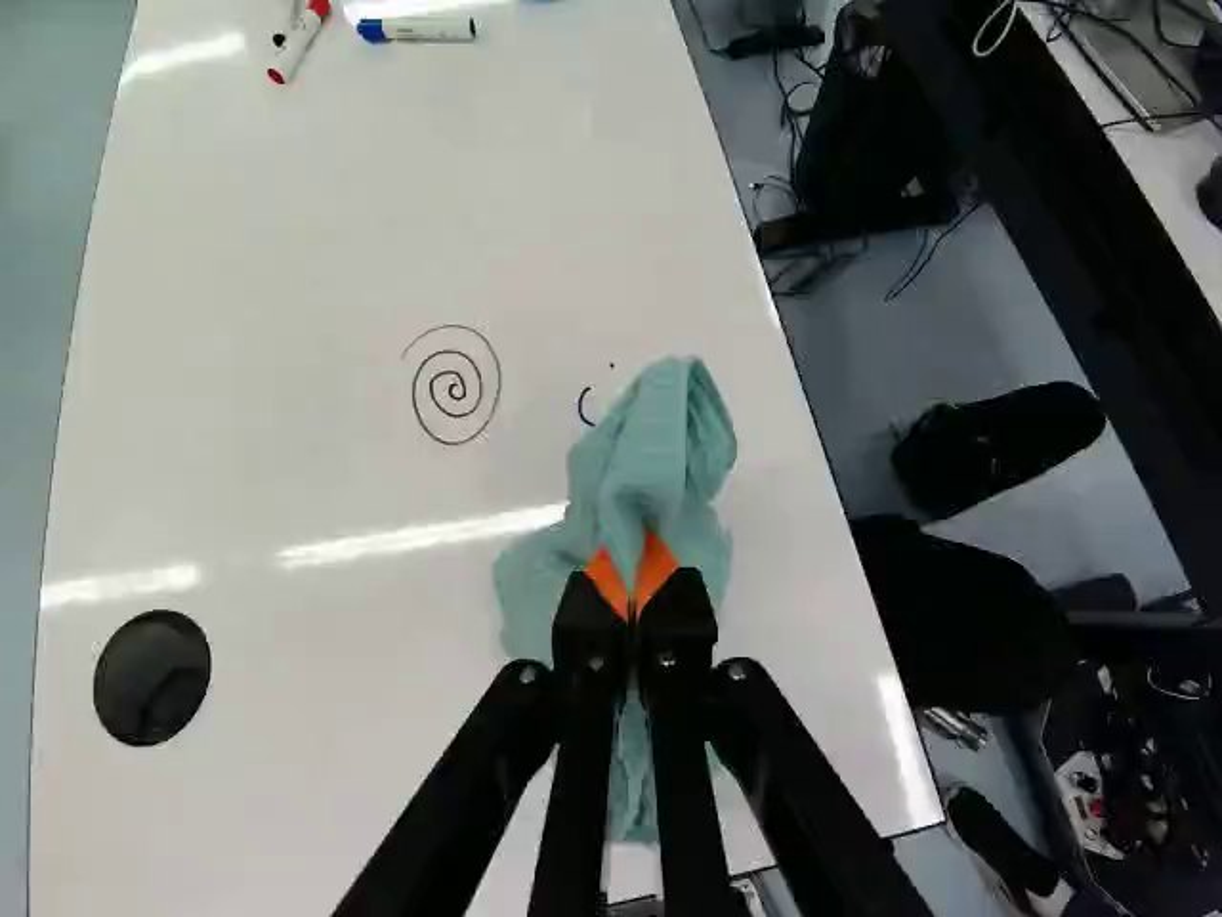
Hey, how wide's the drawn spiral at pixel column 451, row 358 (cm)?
6.7
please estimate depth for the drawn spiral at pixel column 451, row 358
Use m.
0.366
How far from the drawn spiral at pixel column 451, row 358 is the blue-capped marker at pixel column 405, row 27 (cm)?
38.5
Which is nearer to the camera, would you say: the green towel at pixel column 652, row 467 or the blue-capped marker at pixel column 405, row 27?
green towel
